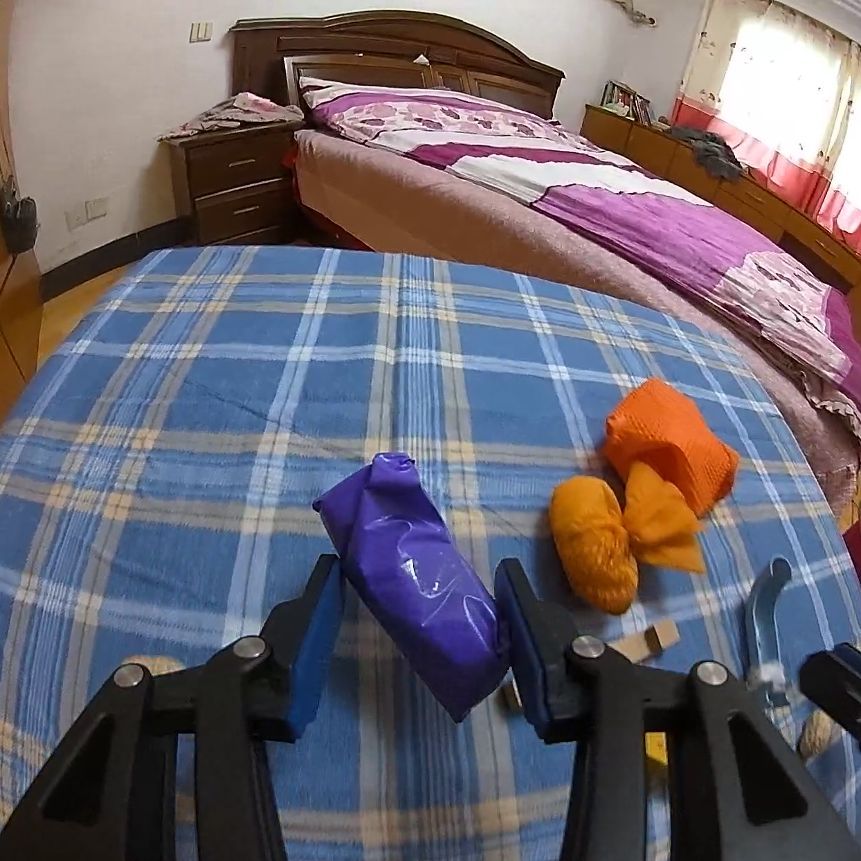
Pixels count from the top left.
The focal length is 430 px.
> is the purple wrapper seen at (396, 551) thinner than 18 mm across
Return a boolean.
False
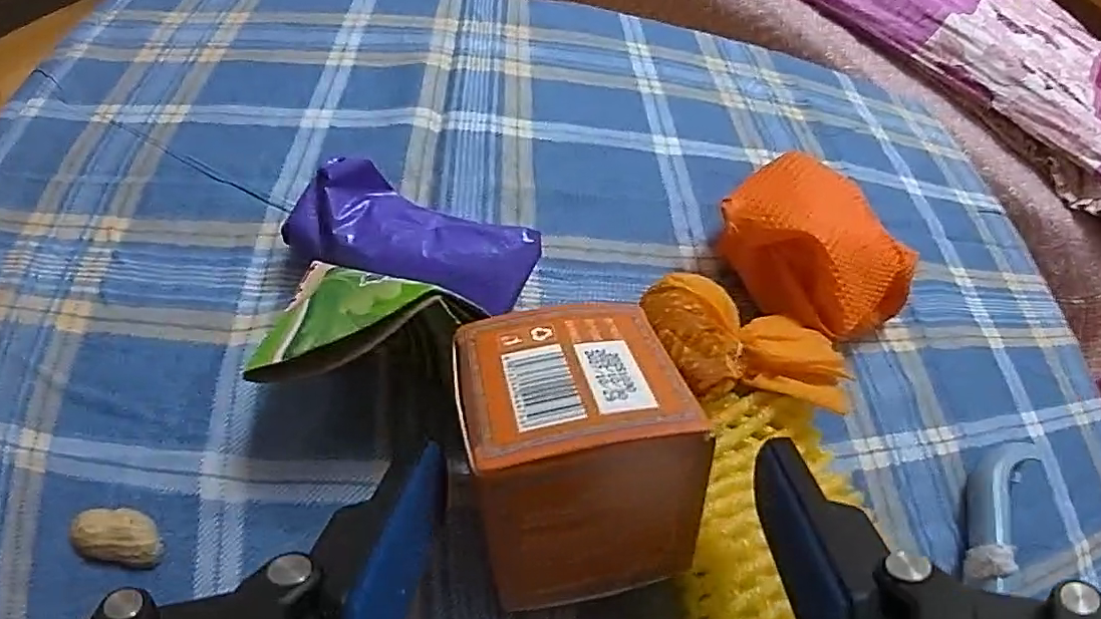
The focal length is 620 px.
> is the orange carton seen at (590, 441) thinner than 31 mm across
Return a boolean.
False
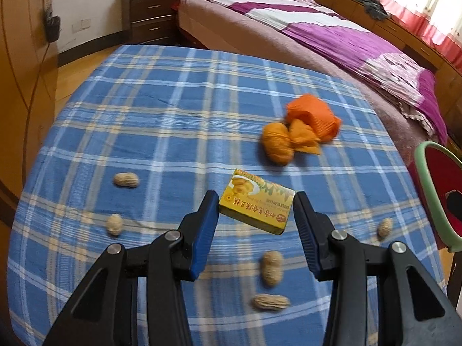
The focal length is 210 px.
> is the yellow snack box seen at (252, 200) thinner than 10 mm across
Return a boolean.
False
